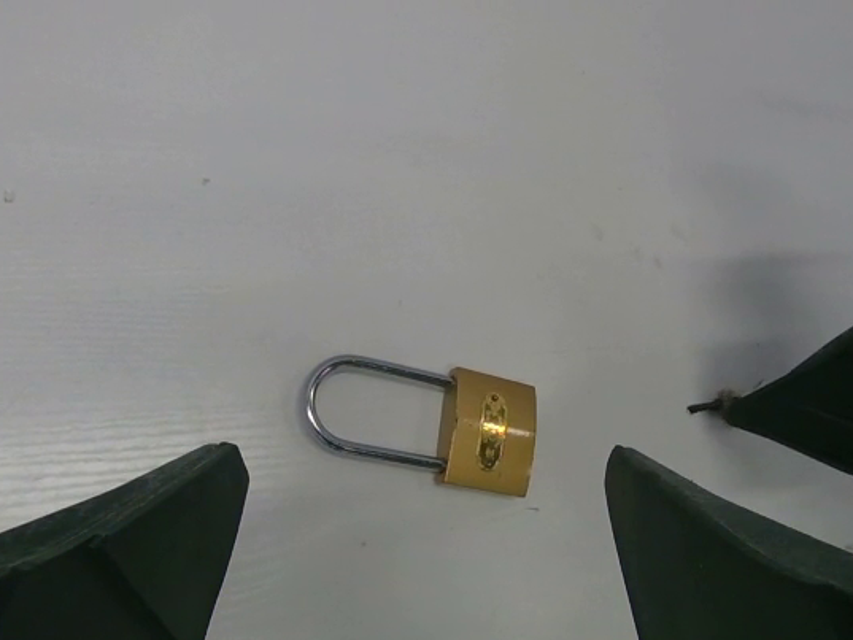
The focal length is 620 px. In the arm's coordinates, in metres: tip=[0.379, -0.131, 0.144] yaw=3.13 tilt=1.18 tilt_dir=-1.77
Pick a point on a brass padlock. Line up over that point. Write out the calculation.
Brass padlock: pixel (490, 412)
Spot straight below the gripper: (302, 491)
Gap right in the picture ≈ 0.083 m
Gap up in the picture ≈ 0.041 m
Picture right, in the arm's axes = (cos(yaw), sin(yaw)) = (cos(3.13), sin(3.13)) = (-1.000, 0.012)
Picture up, in the arm's axes = (-sin(yaw), cos(yaw)) = (-0.012, -1.000)
Move = gap right × picture right + gap up × picture up = 0.083 × (-1.000, 0.012) + 0.041 × (-0.012, -1.000) = (-0.083, -0.040) m
Goal = tip + move = (0.379, -0.131) + (-0.083, -0.040) = (0.296, -0.171) m
Distance to move = √((-0.083)² + (-0.040)²) = 0.092 m
Lined up already (within 0.02 m)? 0.092 ≥ 0.02, so no
